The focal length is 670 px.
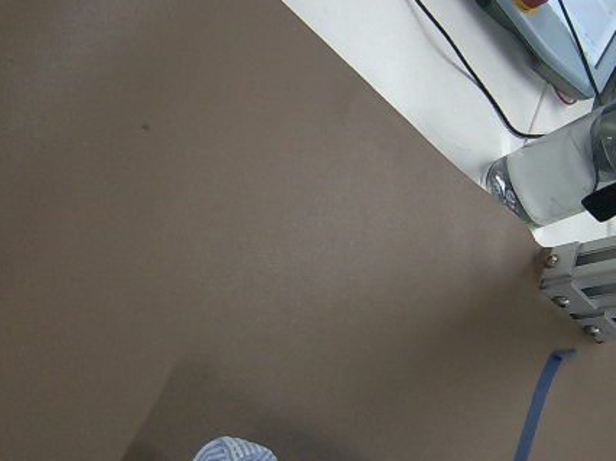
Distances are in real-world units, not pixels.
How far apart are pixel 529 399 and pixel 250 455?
0.691 feet

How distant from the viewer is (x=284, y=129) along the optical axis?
1.146ft

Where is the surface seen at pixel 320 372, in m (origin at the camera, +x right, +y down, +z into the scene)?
(0.006, 0.069, 0.328)

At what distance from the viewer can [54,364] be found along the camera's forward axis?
0.858 ft

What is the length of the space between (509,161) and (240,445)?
398mm

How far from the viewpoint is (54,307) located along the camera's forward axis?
0.874 feet

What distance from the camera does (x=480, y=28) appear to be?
0.633m

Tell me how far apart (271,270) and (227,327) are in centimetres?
3.6

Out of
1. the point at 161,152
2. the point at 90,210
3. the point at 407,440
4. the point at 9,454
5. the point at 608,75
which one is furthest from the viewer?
the point at 608,75

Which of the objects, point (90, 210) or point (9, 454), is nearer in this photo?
point (9, 454)

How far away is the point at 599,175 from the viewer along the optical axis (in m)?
0.496

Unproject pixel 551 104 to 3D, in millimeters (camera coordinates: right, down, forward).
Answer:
(240, -124, 667)

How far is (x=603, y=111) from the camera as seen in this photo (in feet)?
1.614

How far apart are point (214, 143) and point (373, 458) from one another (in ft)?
0.568

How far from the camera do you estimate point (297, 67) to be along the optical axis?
1.193 ft

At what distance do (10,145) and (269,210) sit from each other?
0.122m

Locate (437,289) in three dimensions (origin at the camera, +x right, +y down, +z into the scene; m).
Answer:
(0.073, 0.034, 0.383)

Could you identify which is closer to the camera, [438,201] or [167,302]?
[167,302]

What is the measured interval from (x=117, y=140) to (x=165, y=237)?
4.8 cm

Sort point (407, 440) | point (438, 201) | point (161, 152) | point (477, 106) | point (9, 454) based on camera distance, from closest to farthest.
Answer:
point (9, 454) → point (161, 152) → point (407, 440) → point (438, 201) → point (477, 106)

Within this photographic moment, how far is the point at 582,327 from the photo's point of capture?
0.438 metres

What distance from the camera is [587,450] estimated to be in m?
0.422

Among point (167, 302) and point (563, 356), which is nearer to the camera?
point (167, 302)
